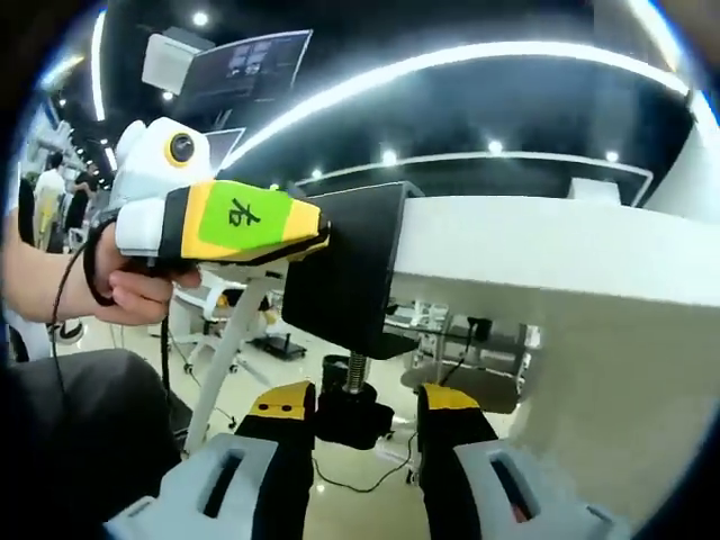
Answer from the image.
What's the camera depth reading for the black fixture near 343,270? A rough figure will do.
About 0.08m

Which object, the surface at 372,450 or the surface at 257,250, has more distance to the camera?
The surface at 372,450

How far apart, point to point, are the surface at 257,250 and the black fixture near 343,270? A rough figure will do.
About 0.03m

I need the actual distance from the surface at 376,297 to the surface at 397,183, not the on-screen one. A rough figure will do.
About 0.04m

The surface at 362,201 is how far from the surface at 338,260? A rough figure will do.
About 0.02m

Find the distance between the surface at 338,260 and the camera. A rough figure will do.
About 0.08m

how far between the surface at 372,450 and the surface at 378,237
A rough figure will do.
About 1.13m

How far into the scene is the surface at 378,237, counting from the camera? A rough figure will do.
About 0.07m

